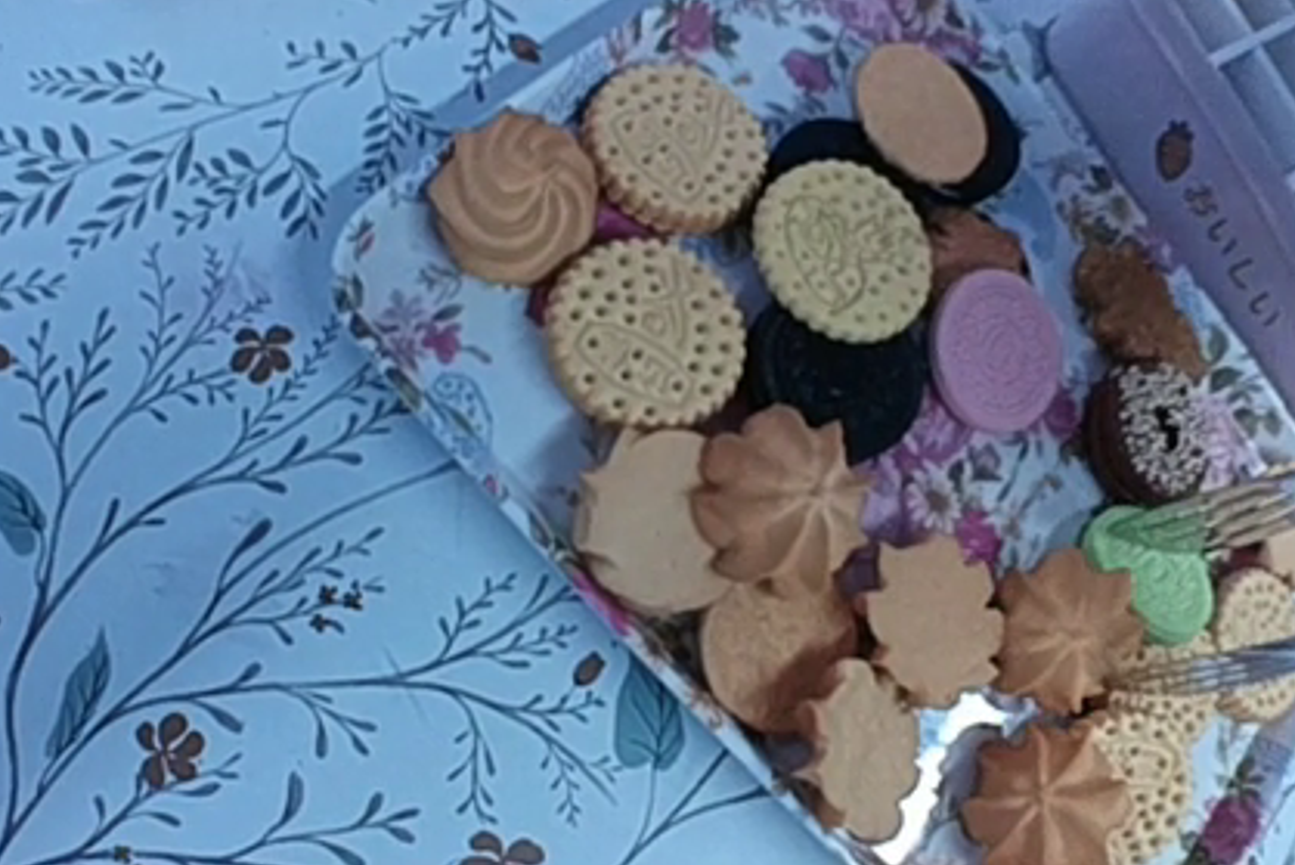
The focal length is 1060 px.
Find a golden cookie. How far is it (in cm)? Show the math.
Position in the image: (642, 323)
Edge pixels: (546, 333), (741, 333)
Span in the image = 741 − 546 = 195 px
True span ≈ 4.6 cm
Depth = focal length × true span / span in the image = 1060 × 4.6 / 195 = 25.0 cm
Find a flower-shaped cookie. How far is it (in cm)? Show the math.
Position in the image: (934, 618)
Edge pixels: (918, 546), (953, 703)
Span in the image = √((953 − 918)² + (703 − 546)²) = 161 px
True span ≈ 3.9 cm
Depth = focal length × true span / span in the image = 1060 × 3.9 / 161 = 25.7 cm
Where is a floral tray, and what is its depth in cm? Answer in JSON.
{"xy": [782, 20], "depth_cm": 29.1}
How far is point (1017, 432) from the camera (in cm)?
28.1
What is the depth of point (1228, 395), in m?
0.31
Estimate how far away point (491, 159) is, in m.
0.23
